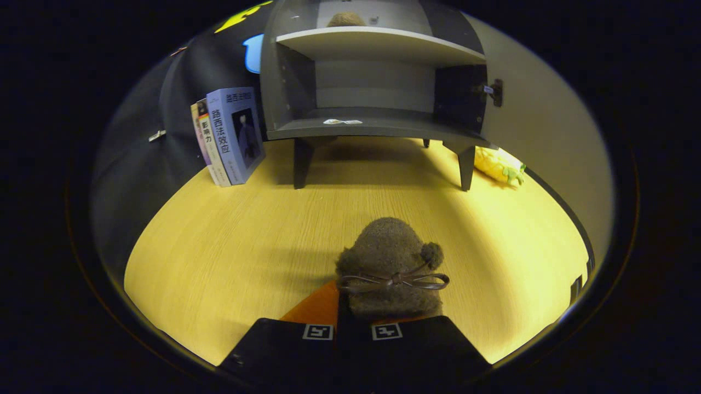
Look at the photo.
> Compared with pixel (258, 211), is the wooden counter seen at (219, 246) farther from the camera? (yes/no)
No.
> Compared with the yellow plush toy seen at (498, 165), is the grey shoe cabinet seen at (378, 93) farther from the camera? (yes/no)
Yes.
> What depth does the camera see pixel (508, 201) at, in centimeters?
28.0 centimeters from the camera.
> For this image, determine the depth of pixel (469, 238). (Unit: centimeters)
It's 21.5 centimeters away.
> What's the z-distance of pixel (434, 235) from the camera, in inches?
Somewhere near 8.8 inches.
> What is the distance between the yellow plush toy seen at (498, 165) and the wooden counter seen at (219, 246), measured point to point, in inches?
About 23.4 inches, straight-line.
